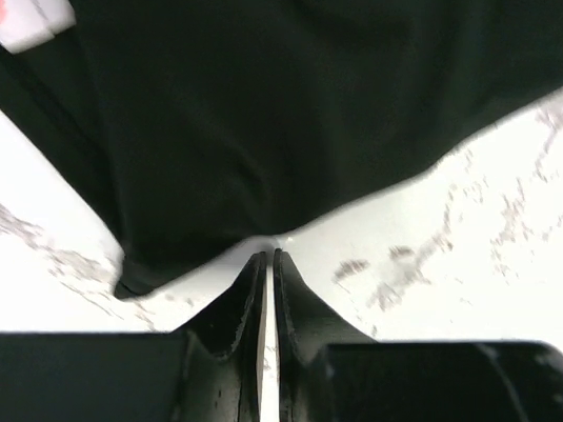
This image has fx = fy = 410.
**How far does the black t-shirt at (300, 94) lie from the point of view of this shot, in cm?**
11.2 cm.

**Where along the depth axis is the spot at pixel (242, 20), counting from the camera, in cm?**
10.3 cm.

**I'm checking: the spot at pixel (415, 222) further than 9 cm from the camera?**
Yes.

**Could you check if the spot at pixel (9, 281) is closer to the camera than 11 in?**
Yes.

